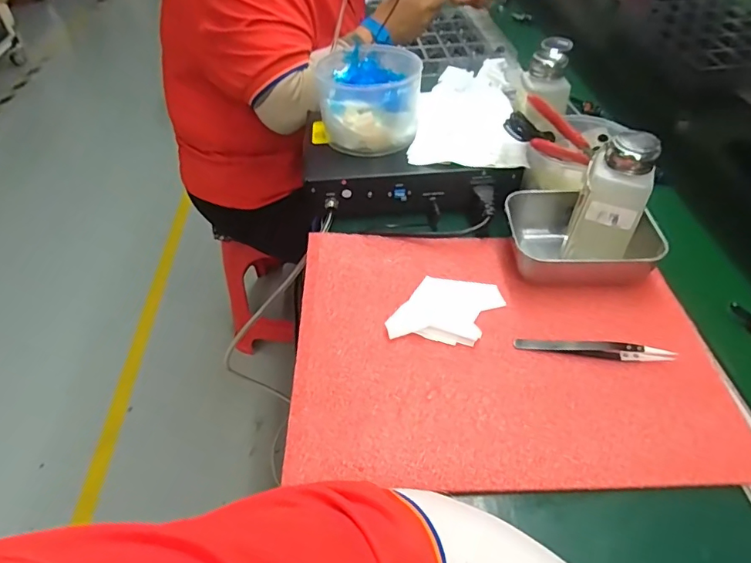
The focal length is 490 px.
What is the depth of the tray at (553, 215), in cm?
48.1
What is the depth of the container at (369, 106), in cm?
54.7
